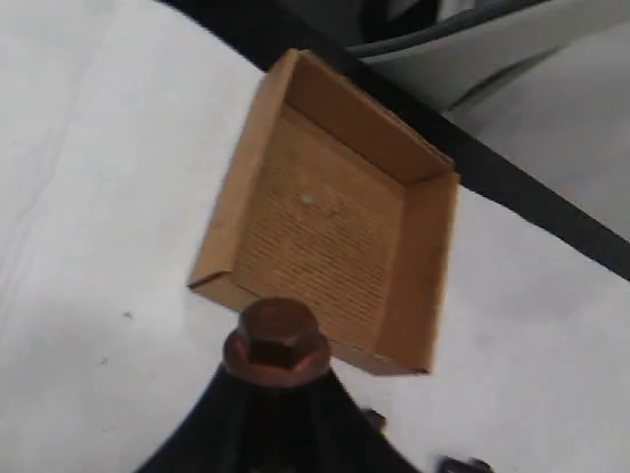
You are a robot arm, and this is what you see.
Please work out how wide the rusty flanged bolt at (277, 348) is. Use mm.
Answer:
About 19 millimetres.
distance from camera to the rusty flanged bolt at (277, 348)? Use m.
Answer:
About 0.097 metres.
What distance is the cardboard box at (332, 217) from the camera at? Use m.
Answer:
About 0.395 metres.
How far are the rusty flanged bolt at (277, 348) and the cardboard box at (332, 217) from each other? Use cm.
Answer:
About 30.3 centimetres.
